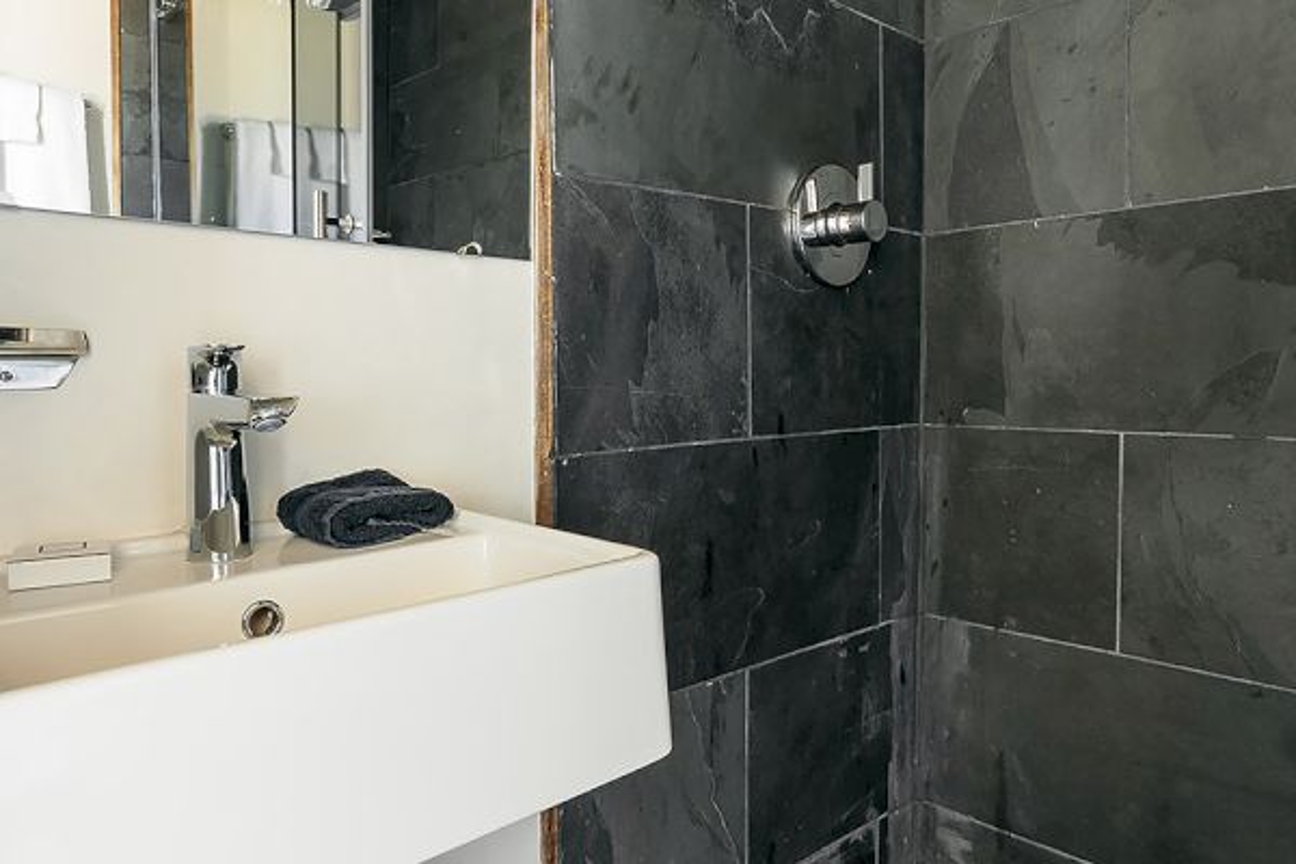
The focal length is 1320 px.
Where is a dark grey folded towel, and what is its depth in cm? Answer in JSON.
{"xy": [361, 510], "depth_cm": 109.2}
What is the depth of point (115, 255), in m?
1.07
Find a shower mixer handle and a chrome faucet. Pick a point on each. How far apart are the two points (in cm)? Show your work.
Shower mixer handle: at (834, 223), depth ≈ 153.5 cm
Chrome faucet: at (223, 452), depth ≈ 107.6 cm
Gap in the image plane ≈ 62.2 cm
Depth gap = 153.5 − 107.6 = 45.9 cm
Distance = √(gap in the image plane² + depth gap²) = √(62.2² + 45.9²) = 77.3 cm
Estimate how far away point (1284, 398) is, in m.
1.45
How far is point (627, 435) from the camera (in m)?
1.39
